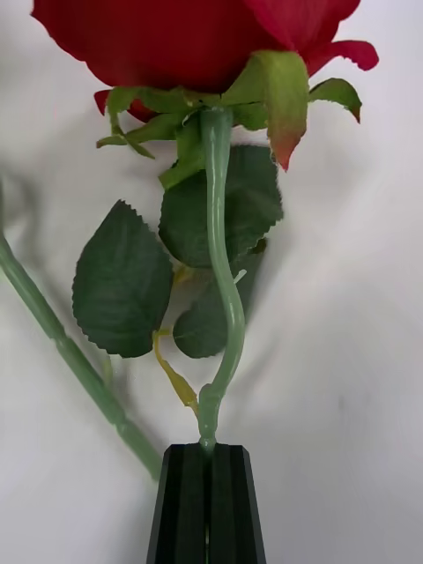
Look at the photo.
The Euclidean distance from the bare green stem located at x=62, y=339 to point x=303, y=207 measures 4 inches.
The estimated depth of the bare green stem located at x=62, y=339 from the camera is 5 inches.
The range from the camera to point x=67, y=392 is 5 inches.
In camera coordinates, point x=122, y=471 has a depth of 5 inches.
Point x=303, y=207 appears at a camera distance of 6 inches.
